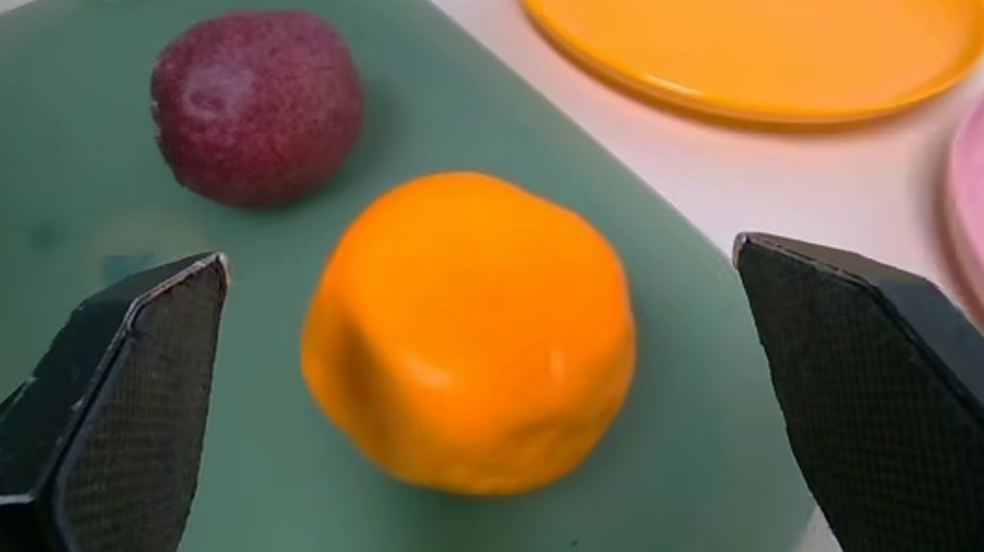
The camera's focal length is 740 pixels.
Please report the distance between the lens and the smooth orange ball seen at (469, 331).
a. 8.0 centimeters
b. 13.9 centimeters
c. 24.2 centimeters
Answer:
b
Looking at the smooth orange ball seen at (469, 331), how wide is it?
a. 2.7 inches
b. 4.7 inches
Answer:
a
